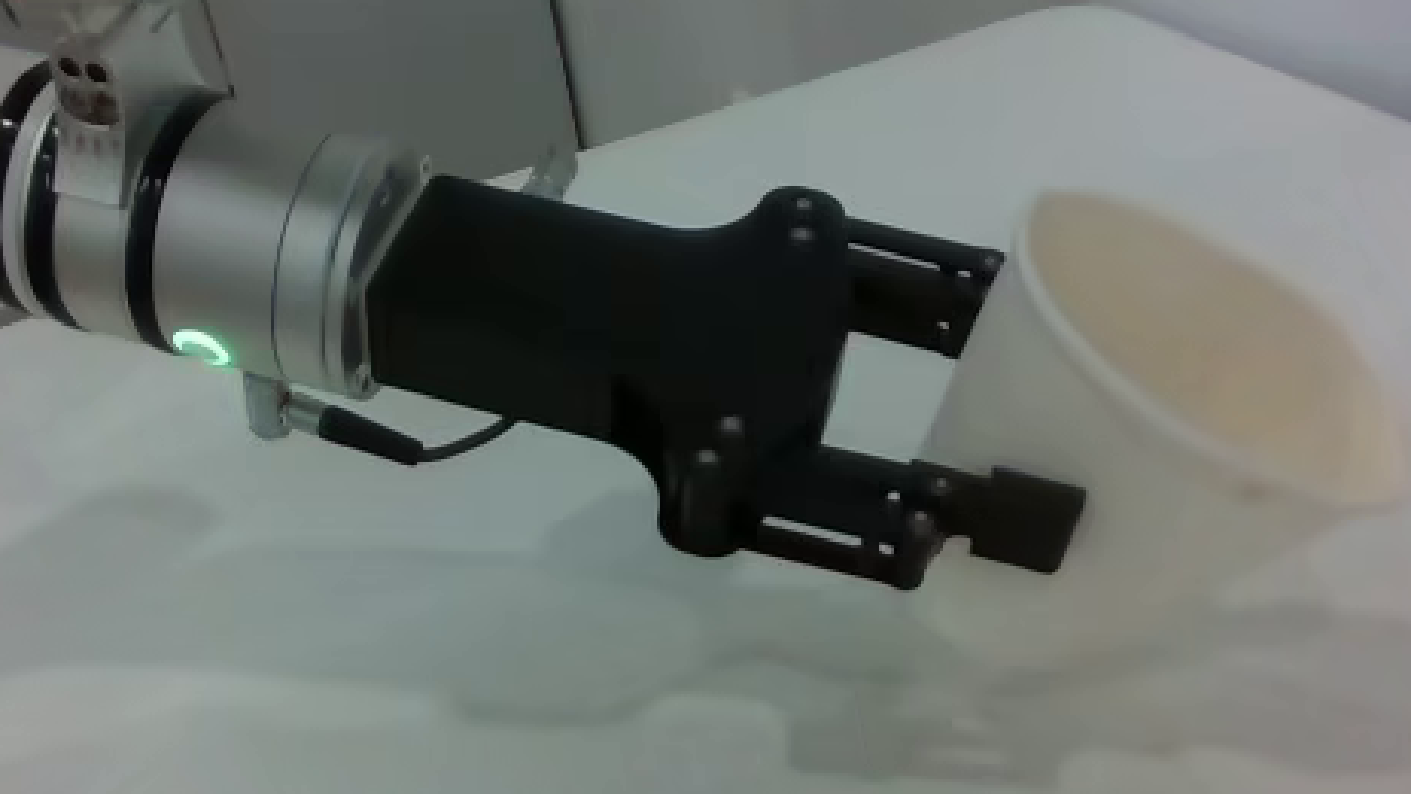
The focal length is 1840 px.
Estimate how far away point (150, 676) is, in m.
0.49
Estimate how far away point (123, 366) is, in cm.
65.6
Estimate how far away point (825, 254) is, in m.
0.36
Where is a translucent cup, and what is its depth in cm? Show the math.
Pixel: (1120, 305)
Endpoints: (1072, 659), (1256, 264)
Size in the image = √((1256 - 1072)² + (659 - 264)²) = 436 px
True size ≈ 10.1 cm
Depth = focal length × true size / size in the image = 1840 × 10.1 / 436 = 42.6 cm
